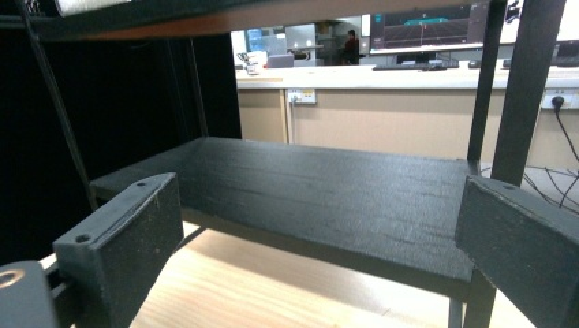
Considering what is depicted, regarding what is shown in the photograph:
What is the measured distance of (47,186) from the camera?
3.235 feet

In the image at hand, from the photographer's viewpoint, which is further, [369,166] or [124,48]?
[124,48]

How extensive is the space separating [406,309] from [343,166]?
170 millimetres

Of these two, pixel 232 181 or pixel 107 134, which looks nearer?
pixel 232 181

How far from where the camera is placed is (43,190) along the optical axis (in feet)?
3.211

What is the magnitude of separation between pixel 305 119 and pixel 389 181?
1496 millimetres

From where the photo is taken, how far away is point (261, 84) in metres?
1.735

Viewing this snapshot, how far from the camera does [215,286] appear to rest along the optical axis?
0.355m

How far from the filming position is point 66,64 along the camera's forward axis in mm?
1026

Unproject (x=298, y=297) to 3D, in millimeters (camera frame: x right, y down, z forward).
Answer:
(10, 150, 332)

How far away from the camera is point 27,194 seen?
3.111ft

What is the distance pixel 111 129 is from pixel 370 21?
1402 mm

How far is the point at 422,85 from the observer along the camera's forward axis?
1.309 m

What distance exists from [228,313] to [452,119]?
1359 millimetres

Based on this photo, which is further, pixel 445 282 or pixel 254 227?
pixel 254 227

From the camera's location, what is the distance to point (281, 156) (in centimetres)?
32.4

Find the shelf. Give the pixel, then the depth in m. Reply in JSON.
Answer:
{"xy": [321, 190], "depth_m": 0.241}

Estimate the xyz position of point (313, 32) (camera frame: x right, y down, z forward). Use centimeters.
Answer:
(30.7, -170.7, 384.0)
